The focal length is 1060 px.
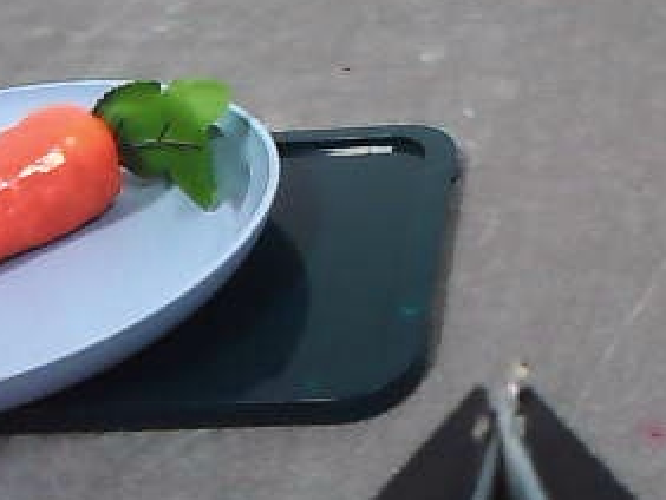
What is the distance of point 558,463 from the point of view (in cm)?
10.5

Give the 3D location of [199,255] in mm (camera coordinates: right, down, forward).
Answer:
(-45, 2, 374)

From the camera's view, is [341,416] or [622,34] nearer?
[341,416]

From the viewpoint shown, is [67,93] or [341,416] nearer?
[341,416]

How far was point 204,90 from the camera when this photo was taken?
391 mm

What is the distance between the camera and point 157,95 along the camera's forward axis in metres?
0.394

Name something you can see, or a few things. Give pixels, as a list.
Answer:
- blue plate (81, 331)

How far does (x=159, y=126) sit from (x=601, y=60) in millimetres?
205

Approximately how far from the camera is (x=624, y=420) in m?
0.289

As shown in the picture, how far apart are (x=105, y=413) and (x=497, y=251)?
13.6 centimetres

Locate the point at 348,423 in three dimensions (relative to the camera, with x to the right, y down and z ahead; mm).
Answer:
(5, 49, 308)

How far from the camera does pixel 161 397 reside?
32.2cm

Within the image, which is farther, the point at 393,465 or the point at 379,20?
the point at 379,20

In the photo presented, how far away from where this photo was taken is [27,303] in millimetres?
368

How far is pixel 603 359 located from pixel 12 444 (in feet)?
0.562

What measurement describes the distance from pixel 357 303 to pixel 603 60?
0.665 feet

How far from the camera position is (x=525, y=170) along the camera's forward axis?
15.92 inches

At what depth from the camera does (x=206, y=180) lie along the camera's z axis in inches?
15.43
